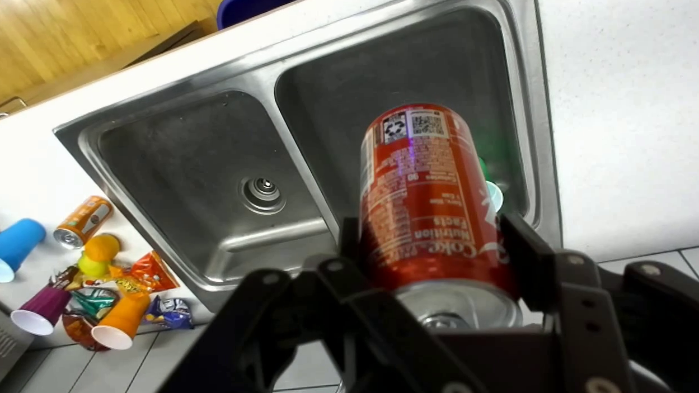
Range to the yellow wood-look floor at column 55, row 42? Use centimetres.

Around 172.8 cm.

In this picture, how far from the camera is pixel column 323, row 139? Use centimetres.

It's 81.0 cm away.

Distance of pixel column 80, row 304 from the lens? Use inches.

Roughly 39.9 in from the viewpoint.

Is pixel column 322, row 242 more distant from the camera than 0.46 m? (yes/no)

yes

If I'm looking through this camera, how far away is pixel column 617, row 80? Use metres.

Roughly 0.553 m.

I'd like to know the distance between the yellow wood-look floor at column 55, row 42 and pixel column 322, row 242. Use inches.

About 62.9 in.

